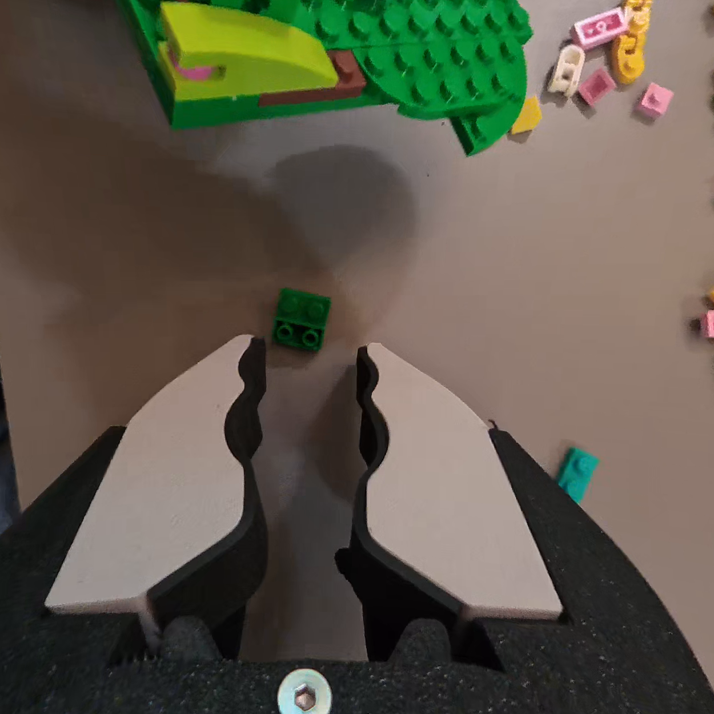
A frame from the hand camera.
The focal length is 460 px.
The distance from the camera to the surface at (75,351) is 14.3cm.
The surface at (507,517) is at a depth of 7.7cm.
Looking through the camera, the surface at (281,92) is about 8.6cm away.
Straight-line distance, the surface at (384,0) to the surface at (257,175): 6.6cm.
The surface at (384,0) is at a depth of 10.4cm.
The estimated depth of the surface at (421,571) from the camera is 6.6cm.
Seen from the camera, the surface at (257,175) lies at a depth of 15.5cm.
